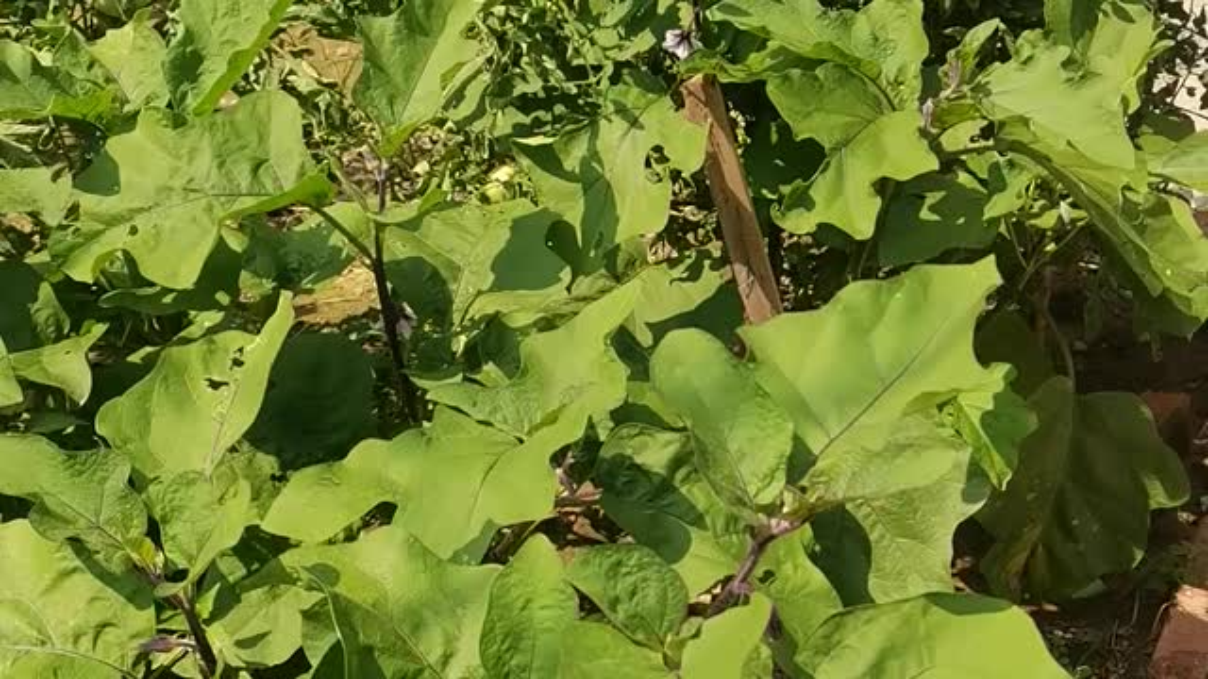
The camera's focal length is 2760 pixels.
the wooden stick vs the large broad leaf near (x=423, y=487) nearer: The large broad leaf.
the sunlit leaf near (x=187, y=187) estimated length: 20 cm.
the wooden stick measured width: 3 cm.
direct distance the leaf stem near (x=389, y=308)–the large broad leaf near (x=423, y=487): 29 cm.
distance from the wooden stick near (x=733, y=200) to the sunlit leaf near (x=187, y=187): 52 cm.
